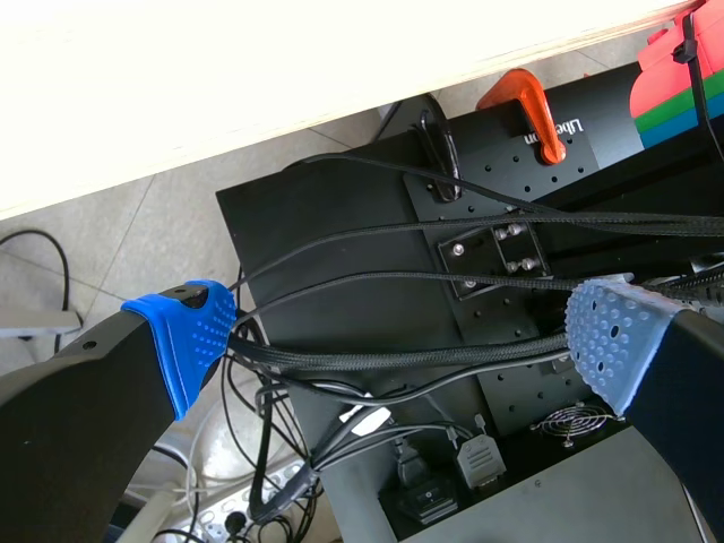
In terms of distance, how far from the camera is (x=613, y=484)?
1.108 feet

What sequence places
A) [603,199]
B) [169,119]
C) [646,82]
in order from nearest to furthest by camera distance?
[169,119] < [646,82] < [603,199]

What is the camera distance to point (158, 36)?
15.2 centimetres

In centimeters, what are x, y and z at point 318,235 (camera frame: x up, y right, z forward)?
(4.0, -4.2, 39.7)

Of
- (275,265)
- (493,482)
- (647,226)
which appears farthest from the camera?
(275,265)

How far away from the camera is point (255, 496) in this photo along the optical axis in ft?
1.719

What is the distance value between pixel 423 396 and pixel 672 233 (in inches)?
9.29

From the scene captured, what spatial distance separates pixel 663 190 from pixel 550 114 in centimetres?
22.1

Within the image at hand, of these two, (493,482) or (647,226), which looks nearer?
(647,226)

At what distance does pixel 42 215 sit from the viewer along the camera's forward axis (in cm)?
82.6

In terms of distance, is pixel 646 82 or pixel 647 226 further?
pixel 646 82

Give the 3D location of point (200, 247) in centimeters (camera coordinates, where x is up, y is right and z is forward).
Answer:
(6.6, -32.2, 86.8)

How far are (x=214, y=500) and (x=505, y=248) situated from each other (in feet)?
2.403

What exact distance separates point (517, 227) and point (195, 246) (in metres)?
0.681

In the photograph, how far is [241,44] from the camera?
15.7 centimetres

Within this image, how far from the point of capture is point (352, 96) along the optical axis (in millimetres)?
164

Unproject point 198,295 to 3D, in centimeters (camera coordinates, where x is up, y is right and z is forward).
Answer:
(-0.4, -3.8, 10.2)

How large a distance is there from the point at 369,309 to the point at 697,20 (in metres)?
0.286

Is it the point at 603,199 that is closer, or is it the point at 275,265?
the point at 603,199

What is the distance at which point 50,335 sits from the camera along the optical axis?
2.682 feet

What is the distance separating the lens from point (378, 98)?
0.573 feet

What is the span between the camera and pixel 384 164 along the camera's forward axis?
1.104 ft

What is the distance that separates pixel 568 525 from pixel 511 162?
31.1cm
